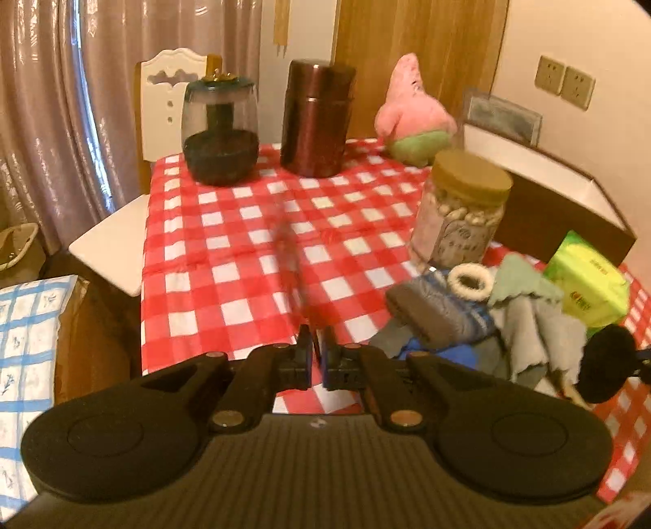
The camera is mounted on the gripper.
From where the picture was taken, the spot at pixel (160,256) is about 0.329 m away.
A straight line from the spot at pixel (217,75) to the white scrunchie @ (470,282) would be 0.443 m long.
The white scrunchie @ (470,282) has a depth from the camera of 0.298 m.
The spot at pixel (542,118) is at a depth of 0.560 m.
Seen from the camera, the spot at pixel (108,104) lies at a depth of 0.992 m.
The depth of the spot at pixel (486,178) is 0.274 m.
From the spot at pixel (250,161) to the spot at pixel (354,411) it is 0.388 m.
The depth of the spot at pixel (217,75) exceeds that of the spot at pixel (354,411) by 0.154 m.
